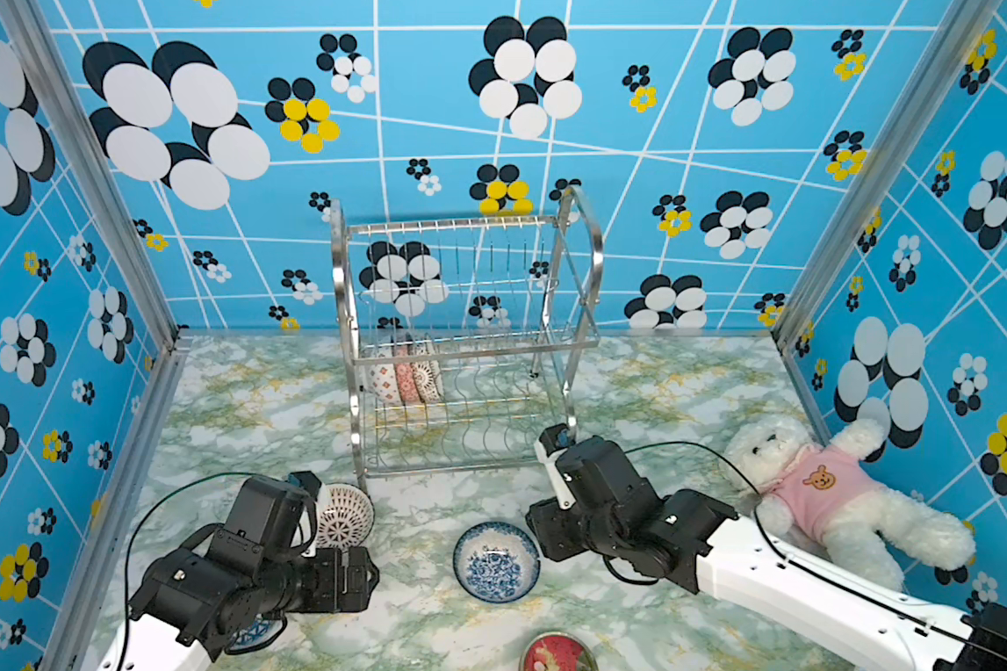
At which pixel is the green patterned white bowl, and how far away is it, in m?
(383, 375), 0.988 m
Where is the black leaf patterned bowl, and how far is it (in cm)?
(409, 393), 100.2 cm
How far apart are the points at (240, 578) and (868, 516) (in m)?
0.829
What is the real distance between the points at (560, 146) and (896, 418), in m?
0.659
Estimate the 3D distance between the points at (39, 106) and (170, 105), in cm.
16.8
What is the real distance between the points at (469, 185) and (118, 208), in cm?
56.4
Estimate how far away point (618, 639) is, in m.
0.868
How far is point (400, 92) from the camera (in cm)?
92.9
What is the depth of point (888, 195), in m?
0.990
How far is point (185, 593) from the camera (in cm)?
50.9
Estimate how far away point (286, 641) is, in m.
0.868
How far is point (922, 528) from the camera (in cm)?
81.6
